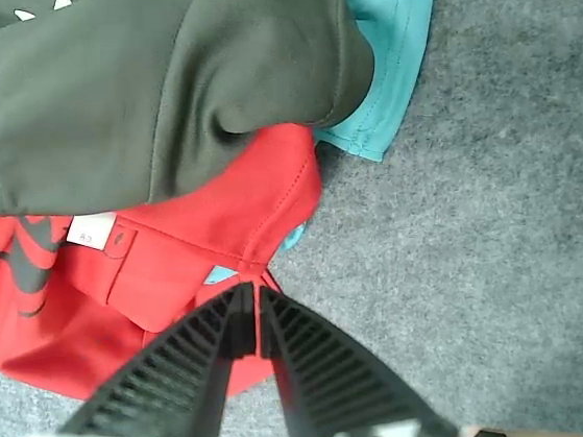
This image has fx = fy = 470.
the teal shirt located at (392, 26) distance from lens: 9 inches.
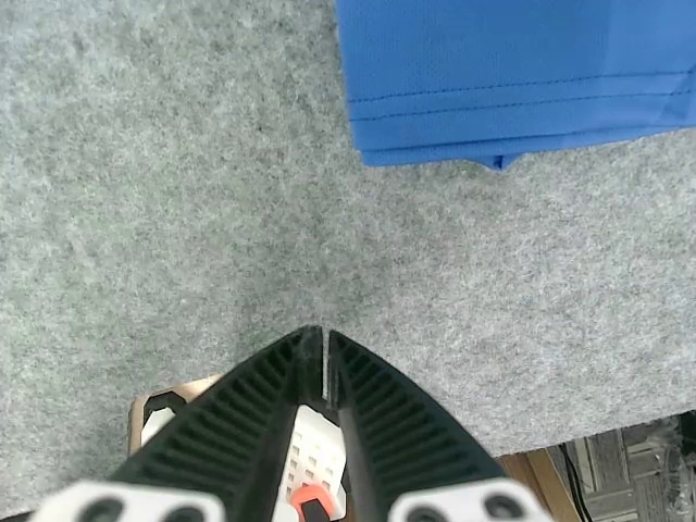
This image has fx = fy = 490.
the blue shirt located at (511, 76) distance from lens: 6 inches.
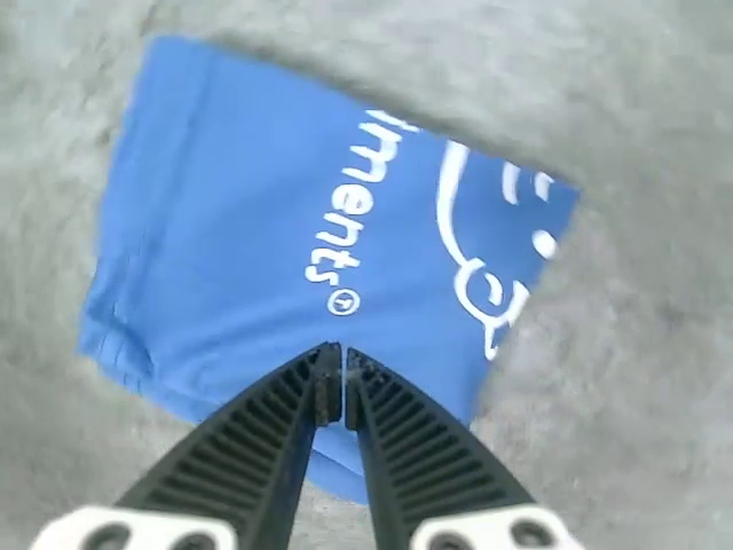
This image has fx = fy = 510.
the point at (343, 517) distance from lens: 11 inches.
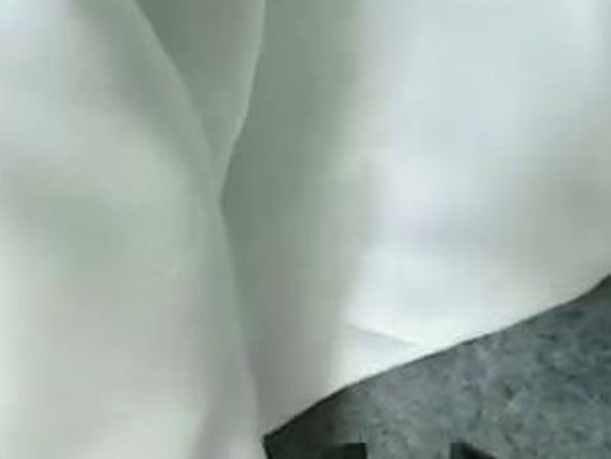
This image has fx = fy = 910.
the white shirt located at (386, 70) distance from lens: 7 inches.
